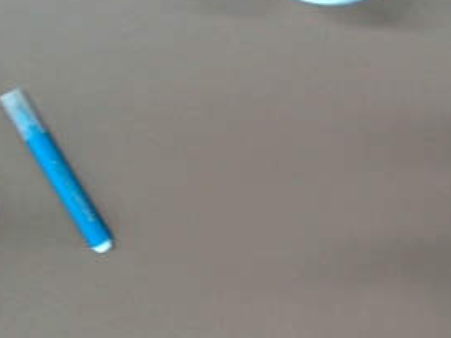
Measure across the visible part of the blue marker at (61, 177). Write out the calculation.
Actual span ≈ 13.2 cm
Opposite edges: (9, 92), (106, 250)
Span in the image = sqrt((106 - 9)^2 + (250 - 92)^2) = 185 px
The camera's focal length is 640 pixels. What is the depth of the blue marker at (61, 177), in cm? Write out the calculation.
Distance from the camera = focal length * actual span / span in the image = 640 * 13.2 / 185 = 45.7 cm
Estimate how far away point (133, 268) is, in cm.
49.5
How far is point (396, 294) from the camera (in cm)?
50.1
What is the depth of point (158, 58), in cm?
44.0
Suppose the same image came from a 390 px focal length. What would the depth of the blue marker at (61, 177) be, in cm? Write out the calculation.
Distance from the camera = focal length * actual span / span in the image = 390 * 13.2 / 185 = 27.8 cm
